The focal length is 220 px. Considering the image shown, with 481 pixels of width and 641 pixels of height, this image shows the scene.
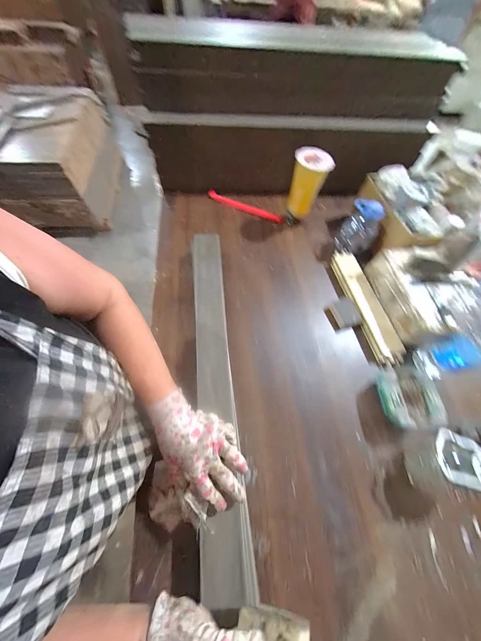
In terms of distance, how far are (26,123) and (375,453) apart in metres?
2.585

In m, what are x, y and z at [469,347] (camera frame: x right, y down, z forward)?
(0.426, 0.051, 0.403)

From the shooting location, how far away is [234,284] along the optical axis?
569 mm

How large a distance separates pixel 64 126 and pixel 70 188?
599 mm

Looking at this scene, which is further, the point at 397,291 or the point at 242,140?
the point at 242,140

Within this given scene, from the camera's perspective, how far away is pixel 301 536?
0.357 metres

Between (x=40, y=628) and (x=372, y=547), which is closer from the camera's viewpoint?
(x=40, y=628)

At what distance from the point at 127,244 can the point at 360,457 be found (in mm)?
1892

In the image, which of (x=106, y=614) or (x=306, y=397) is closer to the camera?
(x=106, y=614)

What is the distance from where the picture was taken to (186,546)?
38.7 cm

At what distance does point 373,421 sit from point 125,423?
0.457 metres

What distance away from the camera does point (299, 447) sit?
0.433m

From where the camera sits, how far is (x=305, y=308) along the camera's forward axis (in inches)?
21.81

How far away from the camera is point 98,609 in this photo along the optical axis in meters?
0.252

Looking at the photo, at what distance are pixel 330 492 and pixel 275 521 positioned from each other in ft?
0.356

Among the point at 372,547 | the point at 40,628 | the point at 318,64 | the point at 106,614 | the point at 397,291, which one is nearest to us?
the point at 40,628

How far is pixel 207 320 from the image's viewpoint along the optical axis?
452 mm

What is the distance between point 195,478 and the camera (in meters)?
0.291

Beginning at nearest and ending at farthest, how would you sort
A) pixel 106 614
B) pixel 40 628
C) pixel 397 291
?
pixel 40 628
pixel 106 614
pixel 397 291

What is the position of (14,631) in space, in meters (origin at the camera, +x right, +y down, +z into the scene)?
(-0.172, 0.237, 0.165)

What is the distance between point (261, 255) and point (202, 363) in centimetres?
35.1

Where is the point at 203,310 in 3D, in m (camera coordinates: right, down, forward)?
(-0.079, -0.021, 0.464)

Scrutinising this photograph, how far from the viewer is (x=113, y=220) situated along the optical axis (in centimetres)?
169.6
